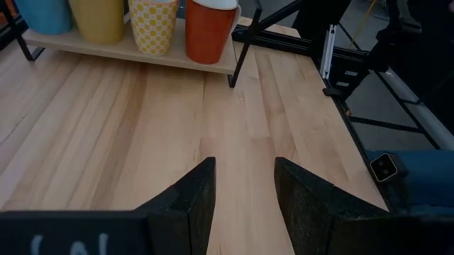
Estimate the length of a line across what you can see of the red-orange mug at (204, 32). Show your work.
Actual size ≈ 8.8 cm
Edge pixels: (185, 32), (231, 32)
Size in pixels = 231 - 185 = 46 px
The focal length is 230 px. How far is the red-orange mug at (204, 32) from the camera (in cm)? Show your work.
Distance = focal length * actual size / size in pixels = 230 * 8.8 / 46 = 44.0 cm
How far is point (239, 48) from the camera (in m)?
0.649
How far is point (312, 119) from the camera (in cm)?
51.7
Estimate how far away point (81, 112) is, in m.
0.381
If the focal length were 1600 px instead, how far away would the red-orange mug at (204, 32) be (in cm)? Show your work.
Distance = focal length * actual size / size in pixels = 1600 * 8.8 / 46 = 306.1 cm
